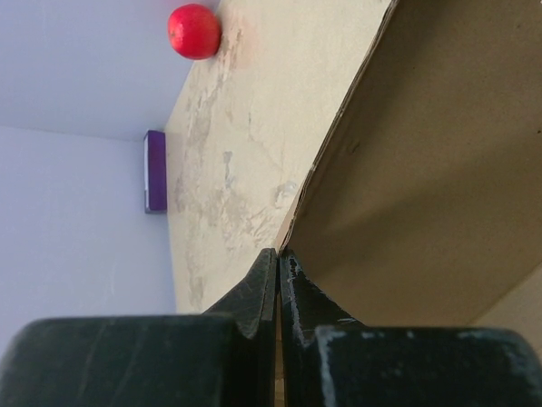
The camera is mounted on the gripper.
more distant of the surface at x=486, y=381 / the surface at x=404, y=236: The surface at x=404, y=236
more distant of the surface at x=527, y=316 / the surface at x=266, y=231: The surface at x=266, y=231
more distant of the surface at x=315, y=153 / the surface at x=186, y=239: The surface at x=186, y=239
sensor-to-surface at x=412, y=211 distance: 16cm
